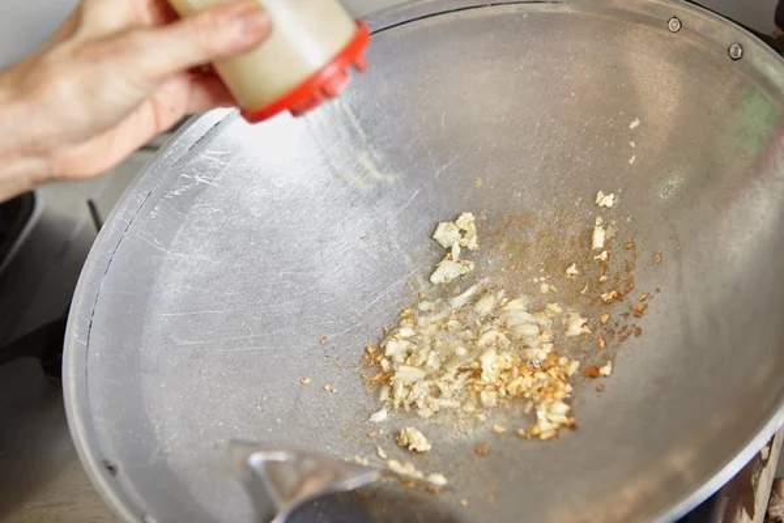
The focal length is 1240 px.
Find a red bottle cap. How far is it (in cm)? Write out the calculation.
Location: (319, 81)
Edges: (250, 122), (369, 41)
Apparent size = √((369 - 250)² + (122 - 41)²) = 144 px
True size ≈ 6.3 cm
Depth = focal length × true size / apparent size = 1240 × 6.3 / 144 = 54.2 cm
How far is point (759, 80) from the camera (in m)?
0.613
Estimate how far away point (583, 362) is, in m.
0.629
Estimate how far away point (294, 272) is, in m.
0.682
